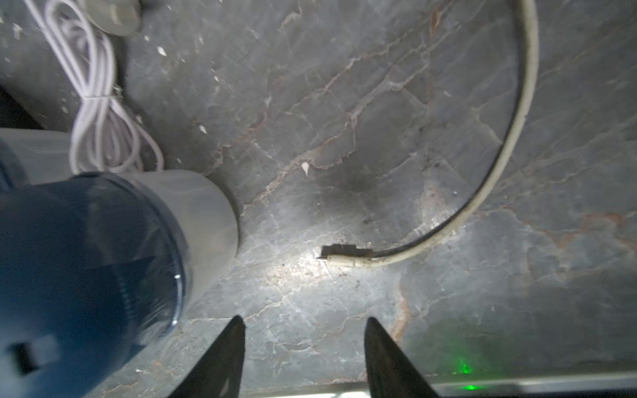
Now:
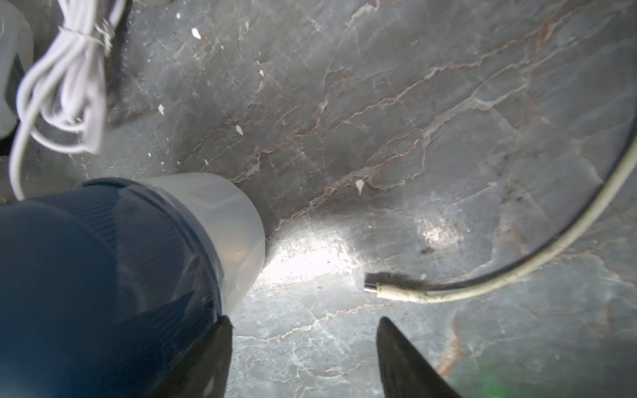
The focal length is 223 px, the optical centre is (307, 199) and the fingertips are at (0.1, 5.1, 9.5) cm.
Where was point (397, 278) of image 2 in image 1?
[347, 248]
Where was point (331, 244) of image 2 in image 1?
[288, 223]
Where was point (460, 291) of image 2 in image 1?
[399, 253]
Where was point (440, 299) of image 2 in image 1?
[381, 263]
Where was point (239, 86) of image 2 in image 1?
[199, 91]
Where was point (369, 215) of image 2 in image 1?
[316, 193]
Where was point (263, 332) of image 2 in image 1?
[241, 312]
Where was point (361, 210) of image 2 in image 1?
[309, 189]
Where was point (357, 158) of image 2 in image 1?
[300, 143]
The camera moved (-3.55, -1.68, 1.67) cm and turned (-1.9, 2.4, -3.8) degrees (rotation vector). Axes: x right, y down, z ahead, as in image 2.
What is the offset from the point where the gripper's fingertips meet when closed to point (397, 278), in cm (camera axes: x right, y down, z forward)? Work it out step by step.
In image 1: (347, 248)
Lens distortion: small
Corrected for the turn = (347, 248) rotated by (1.9, -2.4, 3.8) degrees = (334, 242)
Disparity in x = 334 − 397 = -63 px
Pixels from centre = 334 − 307 = 27 px
Depth = (focal length × move right − pixels from centre × move ahead) ÷ disparity = (223 × (-3.55) − 27 × 1.67) ÷ (-63) = (-791.65 − 45.09) ÷ (-63) = -836.74 ÷ (-63) = 13.3 cm
Right of the camera ≈ 5.4 cm
Down from the camera ≈ 4.4 cm
Offset = (right, down, depth) − fingertips = (5.4, 4.4, 13.3) − (0.1, 5.1, 9.5) = (5.3, -0.7, 3.8) cm
If I closed now, would that point be between the fingertips? no
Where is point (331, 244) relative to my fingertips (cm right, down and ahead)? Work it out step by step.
In image 1: (288, 223)
Lens distortion: small
Corrected for the turn = (288, 223) rotated by (1.9, -2.4, 3.8) degrees = (277, 214)
Disparity in x = 277 − 331 = -54 px
Pixels from centre = 277 − 307 = -30 px
Depth = (focal length × move right − pixels from centre × move ahead) ÷ disparity = (223 × (-3.55) − (-30) × 1.67) ÷ (-54) = (-791.65 − (-50.1)) ÷ (-54) = -741.55 ÷ (-54) = 13.7 cm
Right of the camera ≈ 1.5 cm
Down from the camera ≈ 2.6 cm
Offset = (right, down, depth) − fingertips = (1.5, 2.6, 13.7) − (0.1, 5.1, 9.5) = (1.4, -2.5, 4.2) cm
If I closed now, would that point be between the fingertips? no
